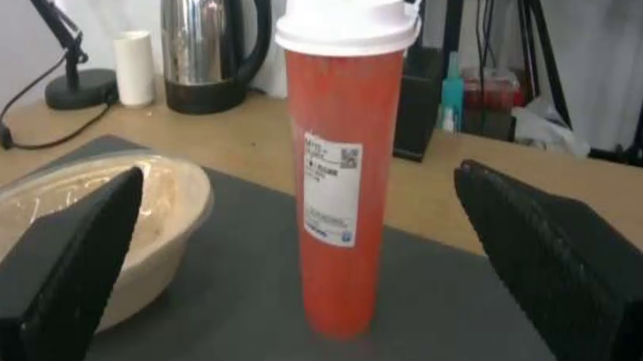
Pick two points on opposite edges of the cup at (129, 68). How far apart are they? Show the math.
Actual size ≈ 6.7 cm
Opposite edges: (115, 70), (153, 67)
Apparent size = √((153 − 115)² + (70 − 67)²) = 38 px
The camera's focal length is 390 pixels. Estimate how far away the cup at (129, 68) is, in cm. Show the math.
Depth = focal length × actual size / apparent size = 390 × 6.7 / 38 = 68.8 cm
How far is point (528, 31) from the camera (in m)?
2.203
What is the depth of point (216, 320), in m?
0.319
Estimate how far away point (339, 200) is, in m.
0.257
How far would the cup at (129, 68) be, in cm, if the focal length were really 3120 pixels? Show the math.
Depth = focal length × actual size / apparent size = 3120 × 6.7 / 38 = 550.1 cm
